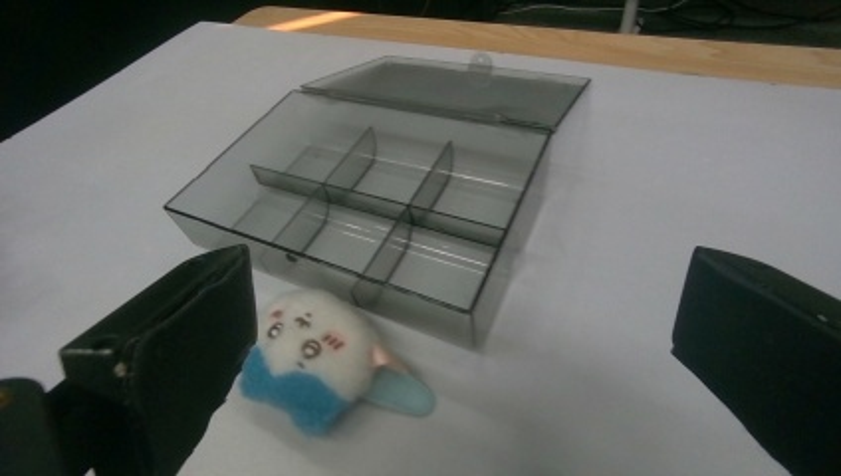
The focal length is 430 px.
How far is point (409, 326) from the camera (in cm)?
21.4
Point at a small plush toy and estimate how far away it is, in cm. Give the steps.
Location: (320, 365)
Endpoints: (304, 431), (370, 325)
Apparent size = sqrt((370 - 304)**2 + (431 - 325)**2) = 125 px
Real size ~ 5.1 cm
Distance = focal length * real size / apparent size = 430 * 5.1 / 125 = 17.5 cm
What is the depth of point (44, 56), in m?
0.529
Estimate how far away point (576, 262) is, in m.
0.231
